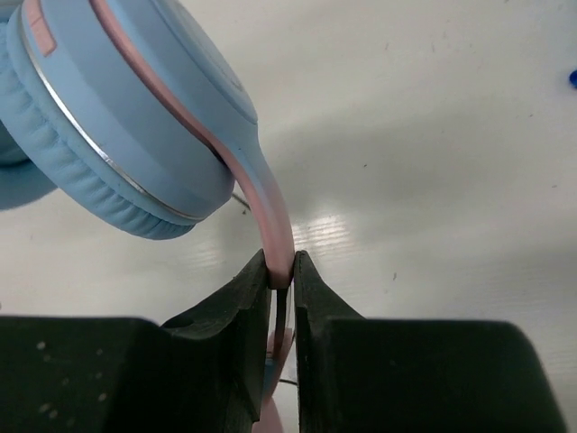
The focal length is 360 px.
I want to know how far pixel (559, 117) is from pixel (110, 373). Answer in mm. around 323 mm
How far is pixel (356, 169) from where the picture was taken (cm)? around 31 cm
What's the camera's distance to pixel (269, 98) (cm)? around 34 cm
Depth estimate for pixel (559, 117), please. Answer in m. around 0.26 m
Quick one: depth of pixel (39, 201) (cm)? around 43 cm
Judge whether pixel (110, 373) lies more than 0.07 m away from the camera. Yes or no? no
